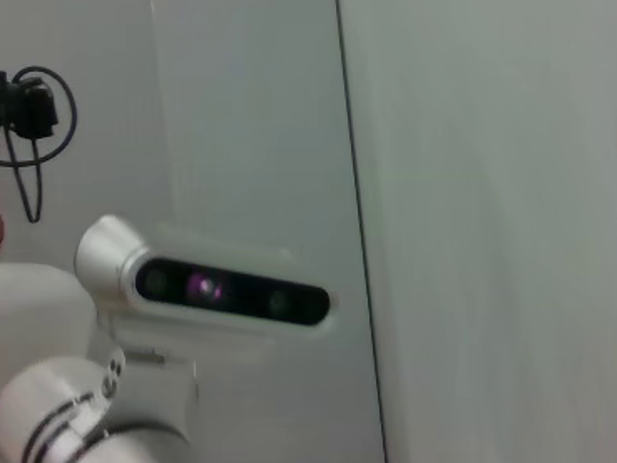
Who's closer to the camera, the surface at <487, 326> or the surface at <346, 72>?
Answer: the surface at <487, 326>
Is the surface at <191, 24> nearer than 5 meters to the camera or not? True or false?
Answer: true
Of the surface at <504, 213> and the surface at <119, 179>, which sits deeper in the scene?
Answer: the surface at <119, 179>
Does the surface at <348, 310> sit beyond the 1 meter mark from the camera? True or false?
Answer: true
